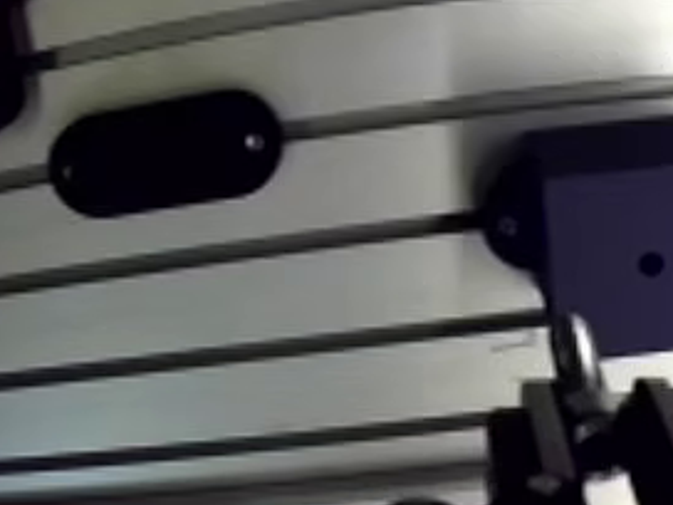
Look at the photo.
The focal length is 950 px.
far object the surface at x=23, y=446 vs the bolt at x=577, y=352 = the surface at x=23, y=446
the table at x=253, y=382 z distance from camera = 45 centimetres
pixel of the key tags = not in the image
